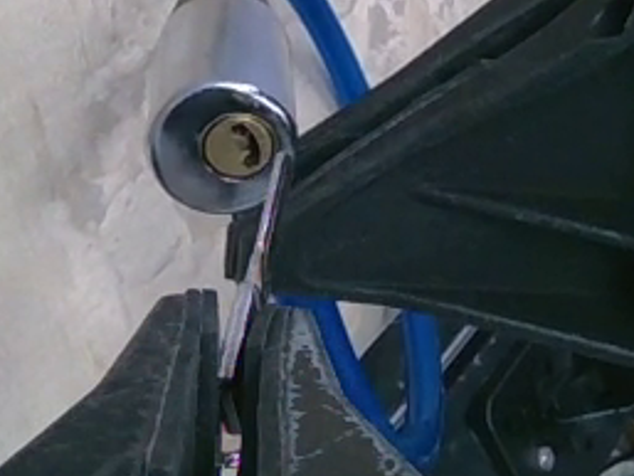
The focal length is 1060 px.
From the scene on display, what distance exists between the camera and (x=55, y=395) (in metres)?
0.304

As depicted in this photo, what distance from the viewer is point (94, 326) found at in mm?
317

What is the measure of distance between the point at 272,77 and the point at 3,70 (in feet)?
0.528

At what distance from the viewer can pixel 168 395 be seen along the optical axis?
0.105 m

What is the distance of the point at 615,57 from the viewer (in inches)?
6.74

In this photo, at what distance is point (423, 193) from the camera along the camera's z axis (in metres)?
0.187

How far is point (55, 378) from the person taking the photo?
11.98 inches

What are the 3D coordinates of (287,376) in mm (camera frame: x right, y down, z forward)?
(-3, 14, 111)

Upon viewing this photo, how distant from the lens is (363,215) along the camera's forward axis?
19.1 centimetres

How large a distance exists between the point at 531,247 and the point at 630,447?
334 millimetres

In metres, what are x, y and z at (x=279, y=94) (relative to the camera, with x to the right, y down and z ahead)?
(-0.006, -0.023, 0.171)

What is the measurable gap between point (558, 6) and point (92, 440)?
0.415ft

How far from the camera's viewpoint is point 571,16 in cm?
17.4

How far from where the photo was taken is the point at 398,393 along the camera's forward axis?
1.311 feet

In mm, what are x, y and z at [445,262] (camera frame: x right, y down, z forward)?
(23, 4, 195)

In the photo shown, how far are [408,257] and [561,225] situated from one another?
0.028 meters

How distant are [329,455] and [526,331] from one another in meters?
0.110
